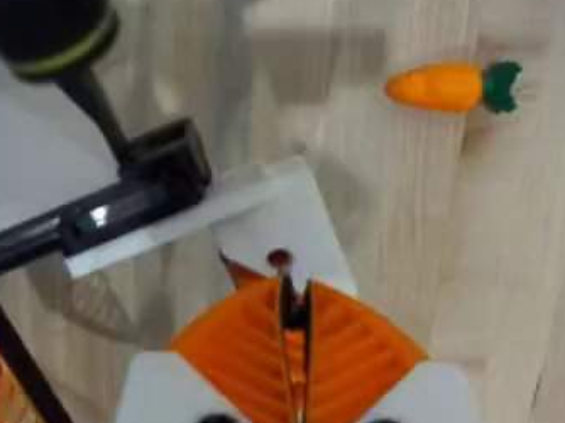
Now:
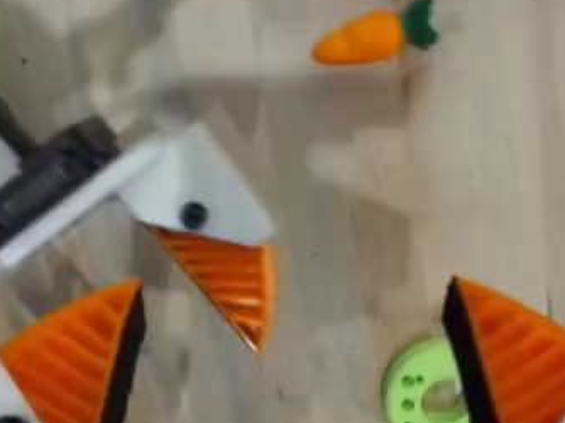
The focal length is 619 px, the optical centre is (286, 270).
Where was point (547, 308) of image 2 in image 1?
[533, 391]
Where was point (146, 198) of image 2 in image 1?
[238, 236]
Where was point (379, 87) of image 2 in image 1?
[441, 137]
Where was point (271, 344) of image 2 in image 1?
hidden
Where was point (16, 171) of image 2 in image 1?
[115, 180]
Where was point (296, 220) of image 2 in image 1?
hidden
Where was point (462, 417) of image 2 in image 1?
out of view
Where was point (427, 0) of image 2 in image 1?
[515, 68]
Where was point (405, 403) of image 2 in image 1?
out of view
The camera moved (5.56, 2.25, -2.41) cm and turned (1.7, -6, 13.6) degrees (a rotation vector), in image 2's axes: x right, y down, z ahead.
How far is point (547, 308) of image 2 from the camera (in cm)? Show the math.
In image 1: (533, 391)
Lens distortion: small
Corrected for the turn = (533, 391) rotated by (-1.7, 6, -13.6) degrees = (638, 344)
Disparity in x = 638 − 547 = 91 px
Pixels from centre = 638 − 286 = 352 px
Depth = (focal length × move right − pixels from centre × move ahead) / disparity = (619 × 5.56 − 352 × (-2.41)) / 91 = (3441.64 − (-848.32)) / 91 = 4289.96 / 91 = 47.1 cm
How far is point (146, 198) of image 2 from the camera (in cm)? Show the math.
In image 1: (238, 236)
Lens distortion: small
Corrected for the turn = (238, 236) rotated by (-1.7, 6, -13.6) degrees = (298, 259)
Disparity in x = 298 − 146 = 152 px
Pixels from centre = 298 − 286 = 12 px
Depth = (focal length × move right − pixels from centre × move ahead) / disparity = (619 × 5.56 − 12 × (-2.41)) / 152 = (3441.64 − (-28.92)) / 152 = 3470.56 / 152 = 22.8 cm
